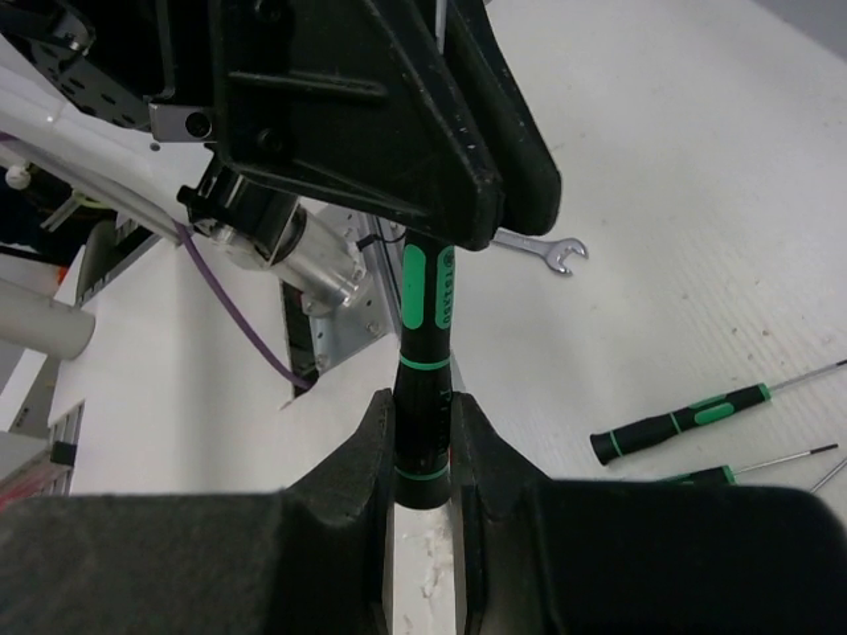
### Suppose the gripper grabbed at its current spot and missed the wrench seen at (x=553, y=252); from the camera's view, was the miss to the left or right of the wrench seen at (x=553, y=252)?
Left

### Reading the picture as a north-up map, is the screwdriver seen at (x=613, y=443) further south than the wrench seen at (x=553, y=252)?
Yes

